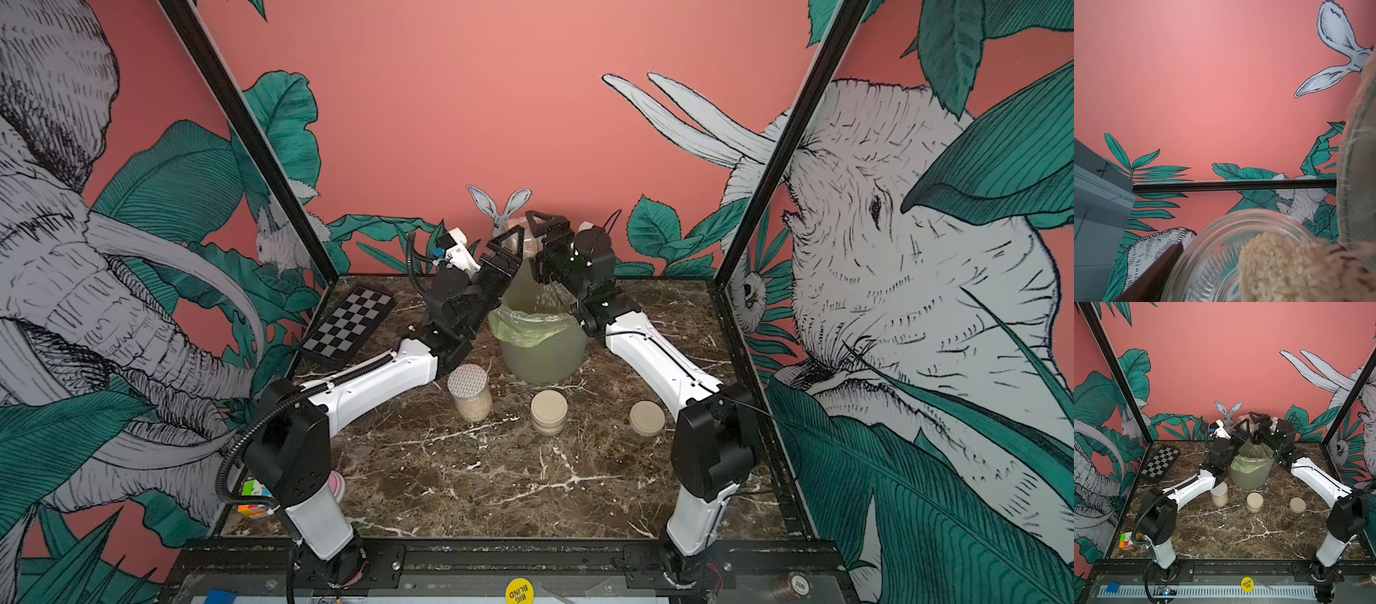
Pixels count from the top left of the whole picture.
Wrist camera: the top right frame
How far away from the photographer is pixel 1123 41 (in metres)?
0.337

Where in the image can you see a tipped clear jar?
(1207, 256)

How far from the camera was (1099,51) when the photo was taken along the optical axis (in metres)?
0.363

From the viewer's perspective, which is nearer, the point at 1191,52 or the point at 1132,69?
the point at 1191,52

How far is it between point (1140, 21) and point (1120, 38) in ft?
0.182

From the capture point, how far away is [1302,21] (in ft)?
0.812

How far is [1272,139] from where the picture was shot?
499mm

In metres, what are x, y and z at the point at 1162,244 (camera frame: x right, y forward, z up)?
(-0.239, 0.714, -0.346)

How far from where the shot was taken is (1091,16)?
1.028 feet

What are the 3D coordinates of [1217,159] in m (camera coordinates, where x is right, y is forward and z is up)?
(-0.021, 0.626, -0.030)

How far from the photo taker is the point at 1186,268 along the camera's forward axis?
0.088 meters

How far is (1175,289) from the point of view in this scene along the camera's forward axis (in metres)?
0.082

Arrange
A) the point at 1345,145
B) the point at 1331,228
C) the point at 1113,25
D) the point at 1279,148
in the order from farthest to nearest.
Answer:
the point at 1331,228 > the point at 1279,148 > the point at 1113,25 > the point at 1345,145

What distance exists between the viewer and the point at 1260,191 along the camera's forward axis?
74.1cm

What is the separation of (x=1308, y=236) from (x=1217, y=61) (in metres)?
0.324

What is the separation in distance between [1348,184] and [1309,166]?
1.555 feet

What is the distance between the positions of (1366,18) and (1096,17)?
420 millimetres

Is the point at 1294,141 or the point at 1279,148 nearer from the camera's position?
the point at 1294,141
